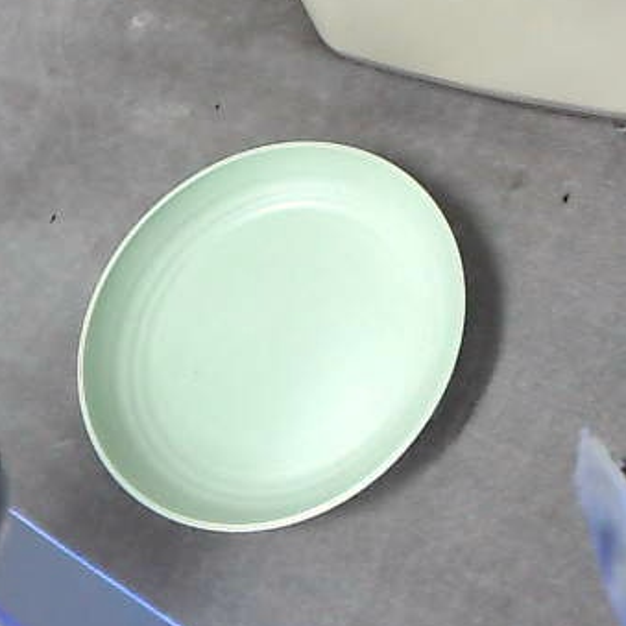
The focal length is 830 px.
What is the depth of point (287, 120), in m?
0.47
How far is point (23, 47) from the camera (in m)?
0.59
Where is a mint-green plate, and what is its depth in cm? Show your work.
Position in the image: (272, 335)
Edge pixels: (122, 486), (420, 188)
Size in the image = √((420 - 122)² + (486 - 188)²) = 421 px
Physical size ≈ 19.6 cm
Distance = focal length × physical size / size in the image = 830 × 19.6 / 421 = 38.6 cm
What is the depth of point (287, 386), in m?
0.40
